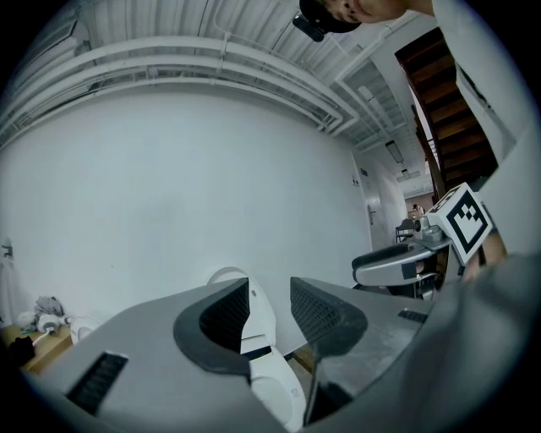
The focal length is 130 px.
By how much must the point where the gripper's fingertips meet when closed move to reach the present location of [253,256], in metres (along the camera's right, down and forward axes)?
(-0.114, 0.214, 0.710)

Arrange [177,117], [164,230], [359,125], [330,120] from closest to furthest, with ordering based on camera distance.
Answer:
[164,230]
[177,117]
[330,120]
[359,125]

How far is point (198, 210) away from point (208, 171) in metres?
0.275

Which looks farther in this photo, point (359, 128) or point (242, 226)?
point (359, 128)

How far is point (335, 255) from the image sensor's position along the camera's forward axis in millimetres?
1190

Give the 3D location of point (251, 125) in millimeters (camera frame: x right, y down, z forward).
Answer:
(-161, -829, 1017)

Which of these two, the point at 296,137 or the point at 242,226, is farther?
the point at 296,137

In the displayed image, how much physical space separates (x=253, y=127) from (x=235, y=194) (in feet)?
2.277

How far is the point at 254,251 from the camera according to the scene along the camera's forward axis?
0.832m

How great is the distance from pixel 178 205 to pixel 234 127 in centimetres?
78.2

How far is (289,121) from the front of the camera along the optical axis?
4.172 feet

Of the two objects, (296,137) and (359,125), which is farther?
(359,125)

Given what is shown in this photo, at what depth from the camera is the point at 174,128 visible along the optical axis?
2.328 feet

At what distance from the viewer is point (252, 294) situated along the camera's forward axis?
2.252ft

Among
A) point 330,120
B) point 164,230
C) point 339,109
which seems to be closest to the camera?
point 164,230

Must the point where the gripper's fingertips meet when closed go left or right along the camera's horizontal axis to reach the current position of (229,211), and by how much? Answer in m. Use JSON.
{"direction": "left", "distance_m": 0.266}

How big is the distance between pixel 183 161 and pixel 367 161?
3148 mm

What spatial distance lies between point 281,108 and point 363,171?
69.76 inches

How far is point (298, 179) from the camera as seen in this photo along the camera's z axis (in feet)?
3.743

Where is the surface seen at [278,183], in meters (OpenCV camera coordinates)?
(0.076, -0.274, 1.026)

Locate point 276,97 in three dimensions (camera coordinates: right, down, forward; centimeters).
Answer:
(7.7, -119.5, 101.0)

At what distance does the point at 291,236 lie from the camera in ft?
3.238

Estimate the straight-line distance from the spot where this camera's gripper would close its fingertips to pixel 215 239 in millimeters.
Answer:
716

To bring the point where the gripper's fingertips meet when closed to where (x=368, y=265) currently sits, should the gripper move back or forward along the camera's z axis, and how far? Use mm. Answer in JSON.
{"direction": "forward", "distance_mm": 57}

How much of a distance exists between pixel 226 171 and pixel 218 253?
554 mm

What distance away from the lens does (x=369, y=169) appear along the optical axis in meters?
2.187

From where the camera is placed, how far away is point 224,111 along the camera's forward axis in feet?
3.010
